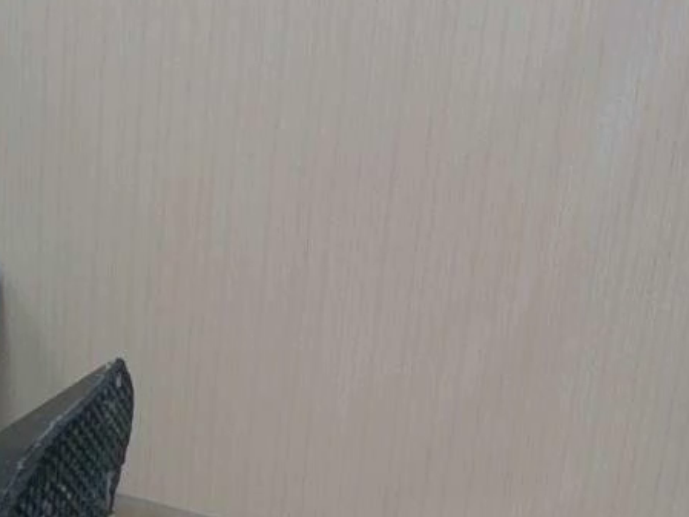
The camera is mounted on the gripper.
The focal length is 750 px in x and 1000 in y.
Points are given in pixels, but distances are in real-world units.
Judging from the image, how far is point [482, 467] from point [467, 227]? Tell me briefly. Answer: 0.262 meters
What distance separates point [507, 427] from the camera? Tell me briefly. Answer: About 1.013 meters from the camera.
What distance is there between point [63, 39] and point [361, 437]? Tell me briefly. Answer: Just about 0.582 meters.
Which would the camera see as farther away: point [467, 227] or point [14, 140]? Answer in a sentence. Answer: I think point [14, 140].
How far do you reckon point [14, 140] is from point [507, 427]? Tell me briefly. Answer: Close to 0.768 meters.
